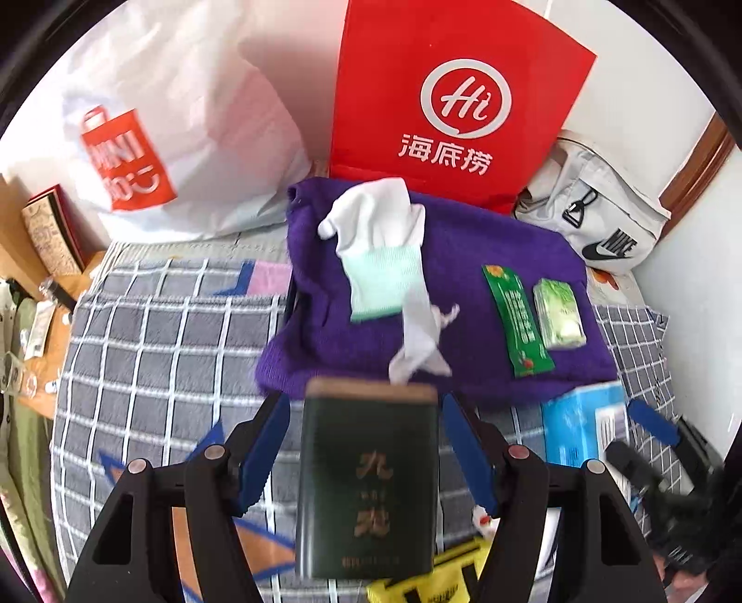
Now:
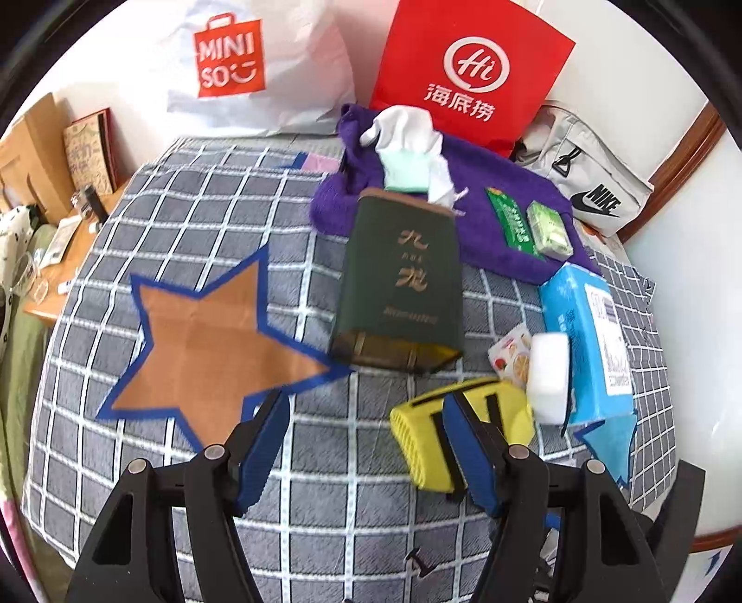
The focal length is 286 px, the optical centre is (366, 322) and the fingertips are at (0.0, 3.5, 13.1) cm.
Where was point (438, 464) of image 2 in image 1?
out of view
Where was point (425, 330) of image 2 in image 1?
[386, 571]
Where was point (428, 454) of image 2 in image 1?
out of view
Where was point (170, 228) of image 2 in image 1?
[121, 391]
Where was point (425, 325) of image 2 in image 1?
[388, 565]
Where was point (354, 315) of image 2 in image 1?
[314, 562]
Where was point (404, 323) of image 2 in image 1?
[365, 568]
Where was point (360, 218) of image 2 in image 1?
[311, 431]
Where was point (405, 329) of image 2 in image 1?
[367, 571]
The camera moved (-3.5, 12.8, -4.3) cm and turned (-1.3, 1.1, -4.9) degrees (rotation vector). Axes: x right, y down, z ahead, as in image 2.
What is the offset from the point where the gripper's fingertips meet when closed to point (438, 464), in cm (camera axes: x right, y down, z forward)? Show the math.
In image 1: out of view, so can't triangulate
Depth by eye ≈ 16.0 cm
Right of the camera ≈ 4.5 cm
Down from the camera ≈ 8.9 cm
Offset = (right, down, depth) − fingertips = (4.5, 8.9, 16.0) − (0.0, 3.5, 13.1) = (4.5, 5.4, 2.9) cm
Between the fingers? no
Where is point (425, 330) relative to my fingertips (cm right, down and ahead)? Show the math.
In image 1: (386, 571)
Lens distortion: too large to triangulate
Depth by eye ≈ 15.7 cm
Right of the camera = (x − centre x) × depth / focal length = (425 − 366) × 15.7 / 286 = 3.2 cm
Down from the camera = (y − centre y) × depth / focal length = (330 − 322) × 15.7 / 286 = 0.4 cm
Offset = (right, down, depth) − fingertips = (3.2, 0.4, 15.7) − (0.0, 3.5, 13.1) = (3.2, -3.1, 2.6) cm
Between the fingers? no
